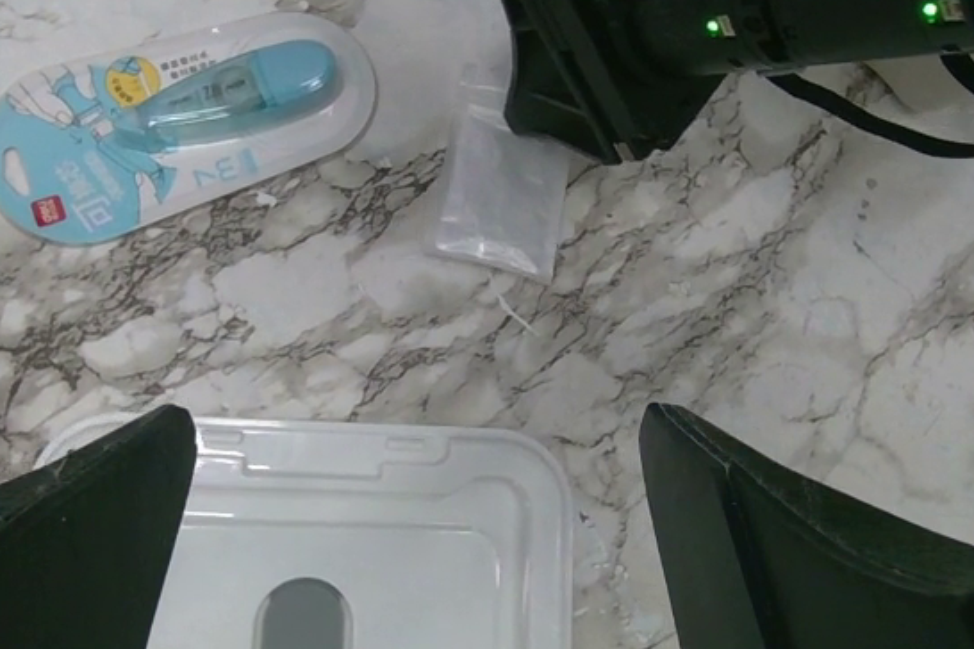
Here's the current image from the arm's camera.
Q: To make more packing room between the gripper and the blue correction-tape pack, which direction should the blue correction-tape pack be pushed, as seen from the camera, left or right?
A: left
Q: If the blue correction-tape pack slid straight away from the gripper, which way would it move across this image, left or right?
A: left
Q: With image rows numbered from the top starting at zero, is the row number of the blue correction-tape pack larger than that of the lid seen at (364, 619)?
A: no
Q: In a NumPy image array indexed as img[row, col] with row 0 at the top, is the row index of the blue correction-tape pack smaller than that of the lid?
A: yes
